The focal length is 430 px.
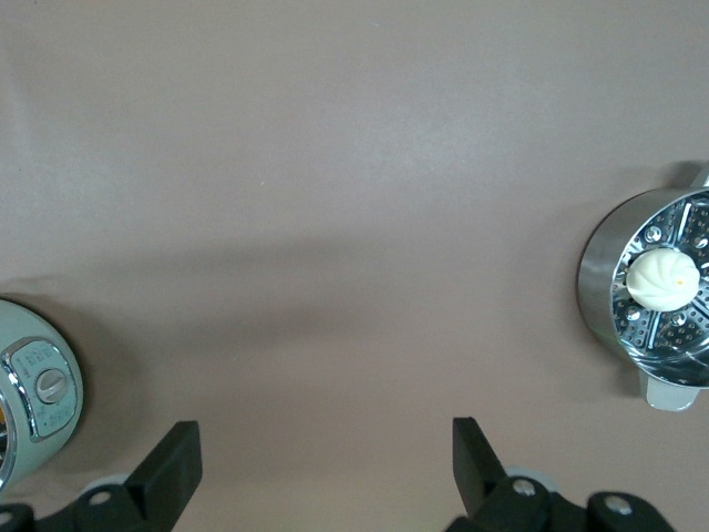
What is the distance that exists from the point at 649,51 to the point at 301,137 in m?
0.43

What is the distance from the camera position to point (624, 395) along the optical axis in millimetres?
587

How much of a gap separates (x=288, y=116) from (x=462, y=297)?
320mm

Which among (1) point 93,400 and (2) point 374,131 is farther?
(1) point 93,400

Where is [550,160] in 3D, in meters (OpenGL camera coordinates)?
(0.240, 0.134, -0.531)

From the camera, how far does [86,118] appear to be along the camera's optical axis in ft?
1.75

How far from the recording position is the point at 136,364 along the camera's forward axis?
59.3 cm

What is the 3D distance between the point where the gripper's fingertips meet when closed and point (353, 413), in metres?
0.46

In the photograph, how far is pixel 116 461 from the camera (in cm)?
62.1

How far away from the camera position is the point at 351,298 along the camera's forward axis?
0.57m

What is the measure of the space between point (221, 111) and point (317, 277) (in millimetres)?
240

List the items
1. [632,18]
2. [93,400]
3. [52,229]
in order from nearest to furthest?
[632,18], [52,229], [93,400]

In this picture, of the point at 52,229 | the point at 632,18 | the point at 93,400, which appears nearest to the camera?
the point at 632,18

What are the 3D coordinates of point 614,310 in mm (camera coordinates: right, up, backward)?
(334, -56, -554)

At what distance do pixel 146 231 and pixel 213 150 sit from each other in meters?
0.14

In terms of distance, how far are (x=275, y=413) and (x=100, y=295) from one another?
0.945ft

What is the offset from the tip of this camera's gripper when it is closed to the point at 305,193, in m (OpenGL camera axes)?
(-0.055, 0.154, -0.381)

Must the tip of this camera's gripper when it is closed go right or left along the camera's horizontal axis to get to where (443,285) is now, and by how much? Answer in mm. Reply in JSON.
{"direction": "right", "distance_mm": 124}

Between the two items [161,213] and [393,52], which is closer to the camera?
[393,52]

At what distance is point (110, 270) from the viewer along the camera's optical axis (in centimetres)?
56.9

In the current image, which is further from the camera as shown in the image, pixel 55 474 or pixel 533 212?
pixel 55 474

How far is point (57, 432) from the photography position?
0.53 m

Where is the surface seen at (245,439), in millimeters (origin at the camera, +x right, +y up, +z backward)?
(-160, -245, -610)

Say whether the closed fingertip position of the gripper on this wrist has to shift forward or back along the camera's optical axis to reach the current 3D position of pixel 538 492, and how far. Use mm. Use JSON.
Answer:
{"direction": "back", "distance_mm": 63}

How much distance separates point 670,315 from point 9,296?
2.893 ft

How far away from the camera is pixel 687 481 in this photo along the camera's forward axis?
610mm

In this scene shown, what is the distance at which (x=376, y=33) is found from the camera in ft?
1.67
